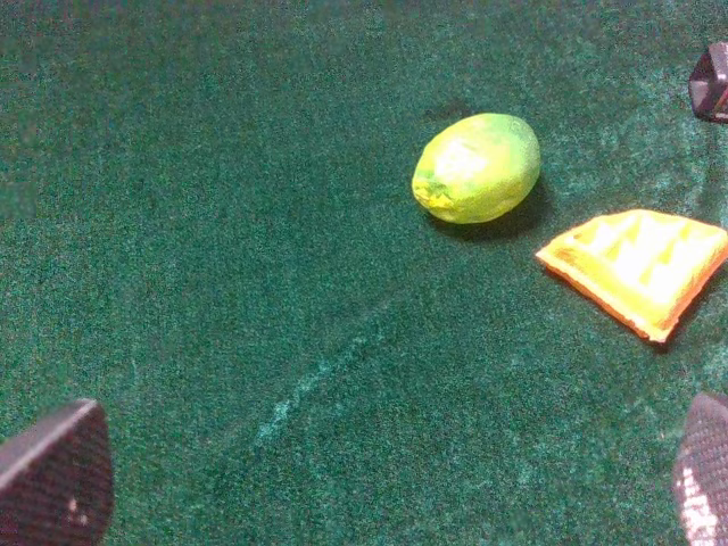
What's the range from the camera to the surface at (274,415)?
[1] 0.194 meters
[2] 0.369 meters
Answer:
[2] 0.369 meters
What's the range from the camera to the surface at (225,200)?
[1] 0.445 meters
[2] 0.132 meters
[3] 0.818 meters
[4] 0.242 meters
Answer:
[1] 0.445 meters
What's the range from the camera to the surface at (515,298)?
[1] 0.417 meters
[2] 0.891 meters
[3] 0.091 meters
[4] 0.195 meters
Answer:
[1] 0.417 meters
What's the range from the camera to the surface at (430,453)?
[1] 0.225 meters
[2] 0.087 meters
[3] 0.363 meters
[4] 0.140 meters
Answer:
[3] 0.363 meters
